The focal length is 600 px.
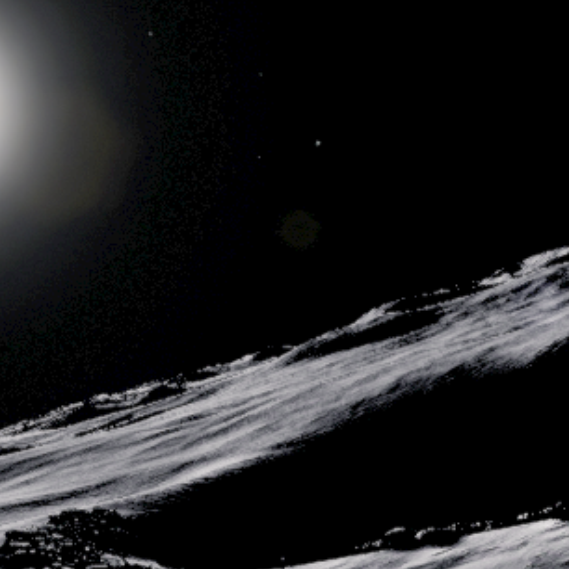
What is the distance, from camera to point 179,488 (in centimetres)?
7841

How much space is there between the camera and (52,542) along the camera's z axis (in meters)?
47.8

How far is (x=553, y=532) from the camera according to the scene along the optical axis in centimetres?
1726

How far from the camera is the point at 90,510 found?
217 feet

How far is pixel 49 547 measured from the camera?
142 ft

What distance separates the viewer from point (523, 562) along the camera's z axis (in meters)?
15.4

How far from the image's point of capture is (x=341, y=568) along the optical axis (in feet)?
68.3

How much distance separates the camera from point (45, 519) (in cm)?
6201
